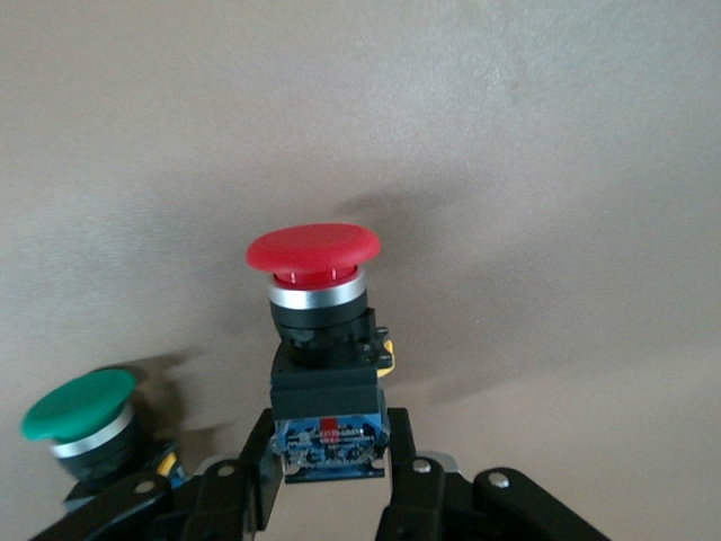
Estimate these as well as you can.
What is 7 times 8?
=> 7 times 8 is 56.
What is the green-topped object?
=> It is a push button with a mushroom-shaped head.
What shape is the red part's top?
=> It is round and wide, like a mushroom cap.
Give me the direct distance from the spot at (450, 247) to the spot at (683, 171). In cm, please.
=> ~8.9 cm
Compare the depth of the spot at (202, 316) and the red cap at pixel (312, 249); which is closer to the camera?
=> the red cap at pixel (312, 249)
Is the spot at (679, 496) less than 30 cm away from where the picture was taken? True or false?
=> true
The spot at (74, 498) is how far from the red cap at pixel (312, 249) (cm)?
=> ~14.3 cm
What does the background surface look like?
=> It is a plain, smooth, greyish-beige surface.
